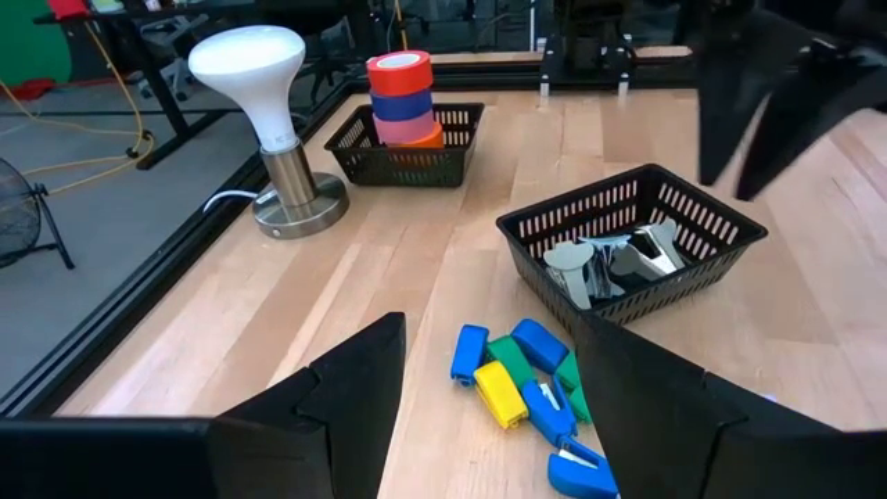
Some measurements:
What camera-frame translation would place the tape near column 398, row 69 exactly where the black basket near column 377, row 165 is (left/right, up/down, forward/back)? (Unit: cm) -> 2.8 to the left; 8.0 down; 5.7 forward
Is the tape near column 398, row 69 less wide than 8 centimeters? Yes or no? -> yes
